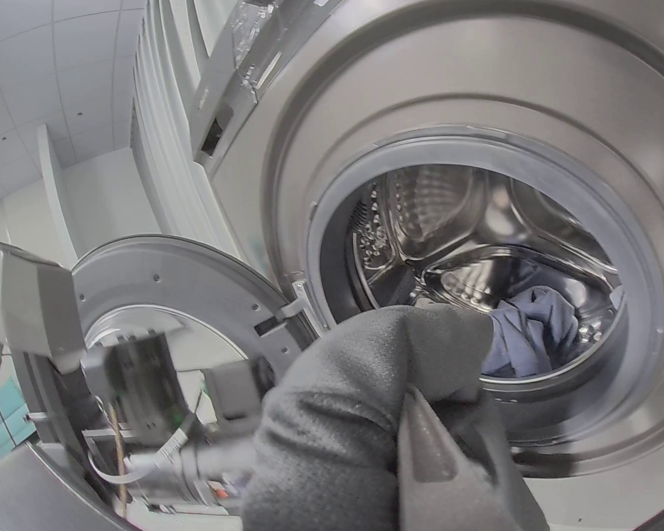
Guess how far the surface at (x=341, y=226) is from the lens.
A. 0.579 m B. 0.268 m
B. 0.268 m
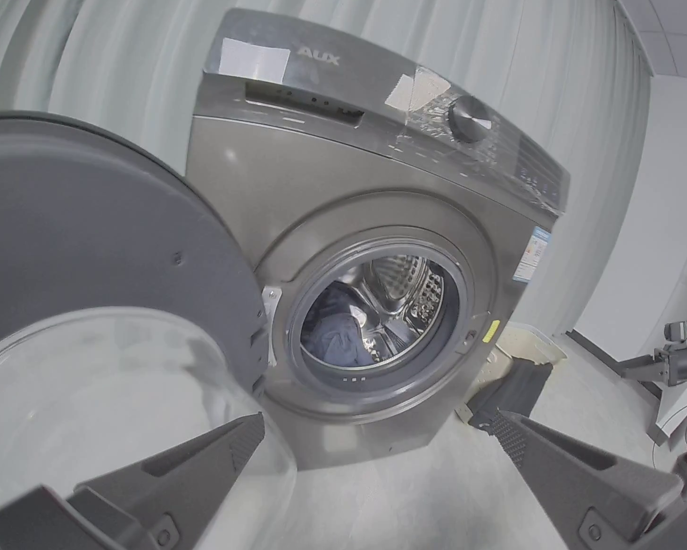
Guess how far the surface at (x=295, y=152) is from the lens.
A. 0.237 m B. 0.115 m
A. 0.237 m
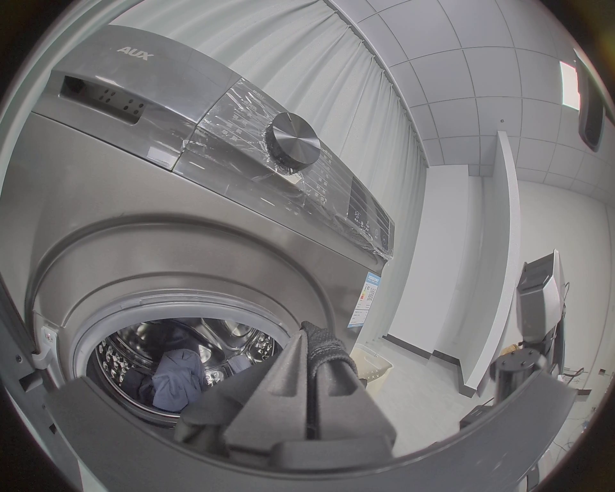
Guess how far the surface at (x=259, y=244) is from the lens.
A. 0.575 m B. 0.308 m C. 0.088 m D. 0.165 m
D. 0.165 m
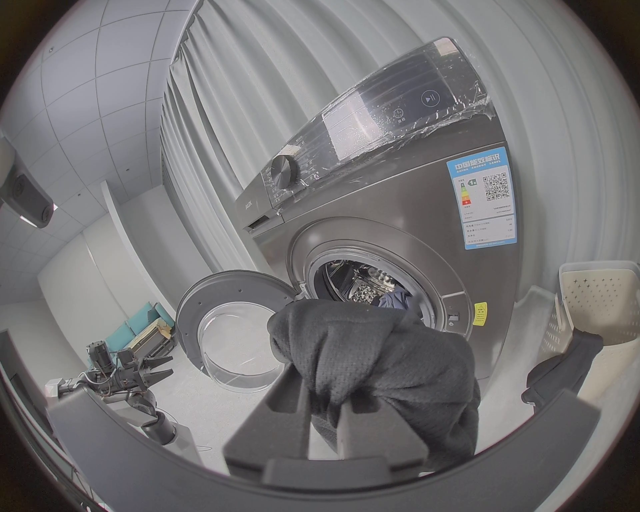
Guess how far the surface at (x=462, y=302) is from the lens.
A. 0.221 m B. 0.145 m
A. 0.221 m
